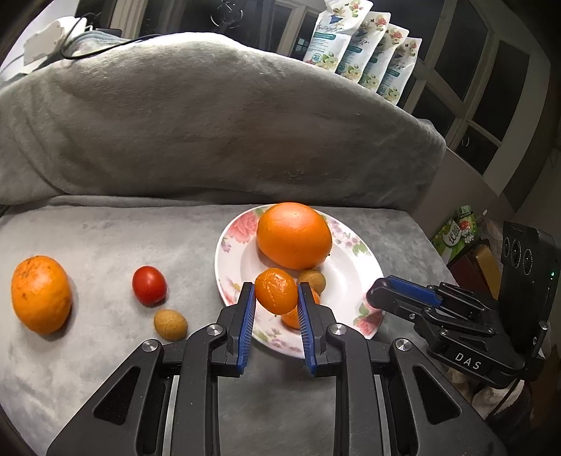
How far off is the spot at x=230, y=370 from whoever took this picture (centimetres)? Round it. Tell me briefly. About 7 cm from the camera.
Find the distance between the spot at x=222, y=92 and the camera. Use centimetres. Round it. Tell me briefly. The depth is 17 cm.
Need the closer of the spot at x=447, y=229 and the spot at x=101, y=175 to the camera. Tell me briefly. Pretty sure it's the spot at x=101, y=175.
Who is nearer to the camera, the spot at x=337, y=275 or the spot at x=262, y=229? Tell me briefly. I'd say the spot at x=262, y=229.
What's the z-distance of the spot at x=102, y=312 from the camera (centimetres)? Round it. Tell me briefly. Close to 13 cm.
